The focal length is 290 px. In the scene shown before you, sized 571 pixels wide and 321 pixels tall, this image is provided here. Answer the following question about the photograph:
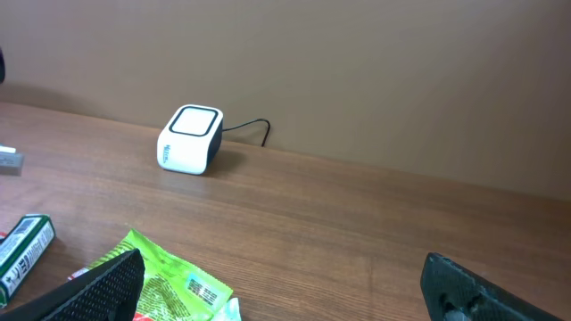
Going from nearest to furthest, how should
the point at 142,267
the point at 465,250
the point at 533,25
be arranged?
the point at 142,267, the point at 465,250, the point at 533,25

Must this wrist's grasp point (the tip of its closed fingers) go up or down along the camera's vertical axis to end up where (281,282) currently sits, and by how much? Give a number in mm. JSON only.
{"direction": "down", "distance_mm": 100}

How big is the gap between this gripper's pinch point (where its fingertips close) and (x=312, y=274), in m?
0.258

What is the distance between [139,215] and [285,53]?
15.06 inches

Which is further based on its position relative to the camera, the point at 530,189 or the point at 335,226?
the point at 530,189

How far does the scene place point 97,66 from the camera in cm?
63.8

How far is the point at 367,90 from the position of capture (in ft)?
1.839

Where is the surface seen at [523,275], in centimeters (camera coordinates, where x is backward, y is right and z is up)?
(-37.3, 31.3, -15.1)

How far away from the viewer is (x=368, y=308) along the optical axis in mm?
300

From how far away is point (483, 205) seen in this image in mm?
526

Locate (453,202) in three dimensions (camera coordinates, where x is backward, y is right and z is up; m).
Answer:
(-0.520, 0.309, -0.078)

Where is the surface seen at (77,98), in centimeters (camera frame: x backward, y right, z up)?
(-68.1, -48.8, 14.5)

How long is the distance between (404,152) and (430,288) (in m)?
0.553

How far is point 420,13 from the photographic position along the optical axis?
492 millimetres

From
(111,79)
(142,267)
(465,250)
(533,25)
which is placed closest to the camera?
(142,267)

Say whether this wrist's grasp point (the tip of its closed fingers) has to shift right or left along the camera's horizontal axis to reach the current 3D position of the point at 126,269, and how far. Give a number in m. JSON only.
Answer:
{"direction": "left", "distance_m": 0.046}

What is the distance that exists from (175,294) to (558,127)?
2.252 ft

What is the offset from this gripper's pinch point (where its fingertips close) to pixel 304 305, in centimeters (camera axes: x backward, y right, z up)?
(-19.9, 2.3, -11.4)

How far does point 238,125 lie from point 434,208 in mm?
417

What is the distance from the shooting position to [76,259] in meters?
0.309

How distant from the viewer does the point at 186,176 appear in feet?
1.616

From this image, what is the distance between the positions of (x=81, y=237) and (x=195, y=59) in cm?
39.6

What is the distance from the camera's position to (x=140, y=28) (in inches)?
23.08

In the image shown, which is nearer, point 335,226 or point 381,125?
point 335,226

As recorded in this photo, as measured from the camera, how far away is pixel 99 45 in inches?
24.26

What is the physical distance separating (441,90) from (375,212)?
0.271 m

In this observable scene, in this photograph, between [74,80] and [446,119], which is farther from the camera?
[74,80]
